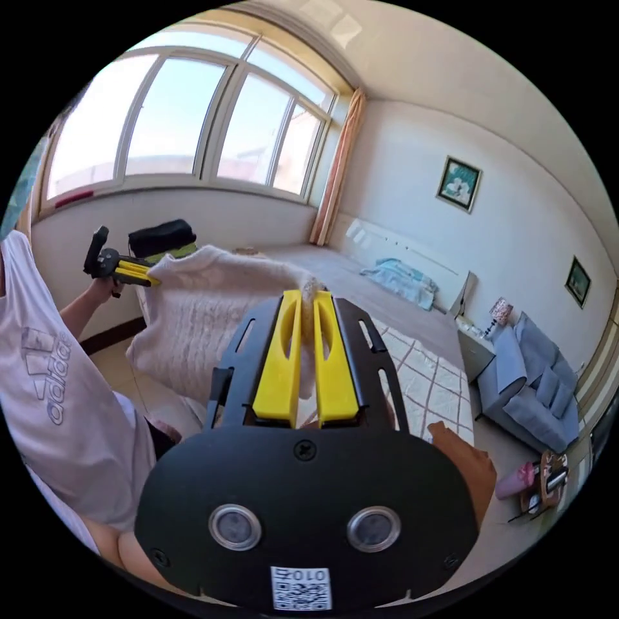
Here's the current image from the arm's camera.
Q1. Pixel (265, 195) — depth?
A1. 1.4 m

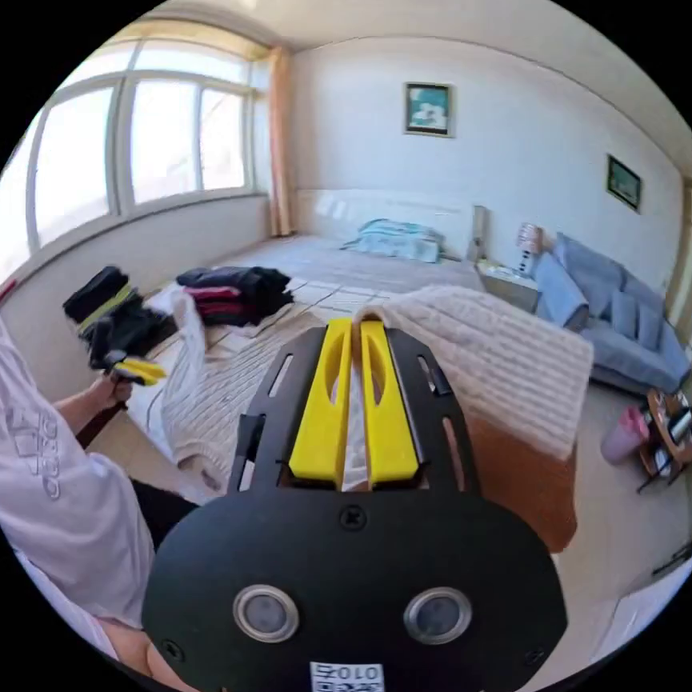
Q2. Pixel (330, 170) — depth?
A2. 1.9 m

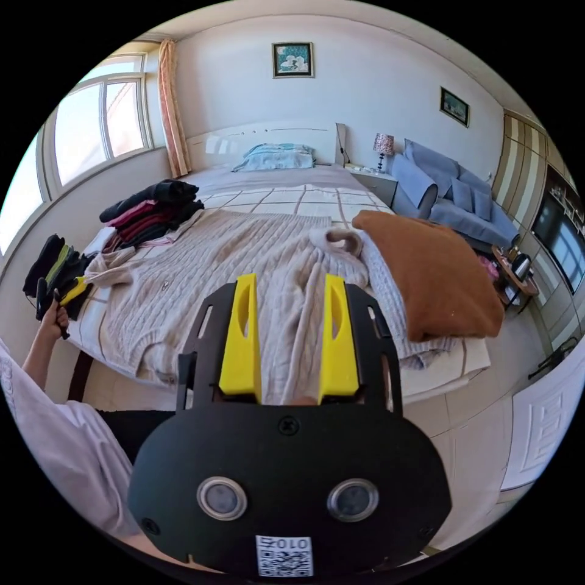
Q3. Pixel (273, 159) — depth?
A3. 1.3 m

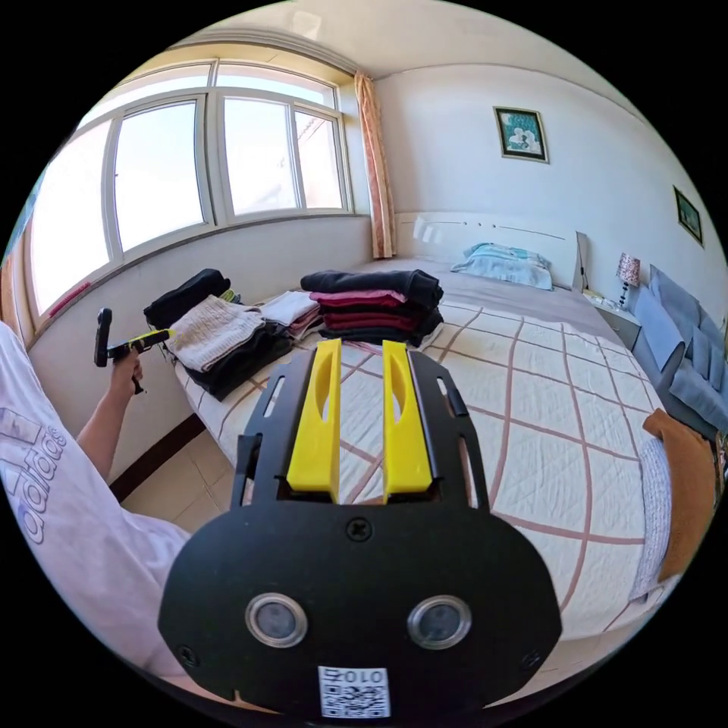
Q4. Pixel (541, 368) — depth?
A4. 0.5 m

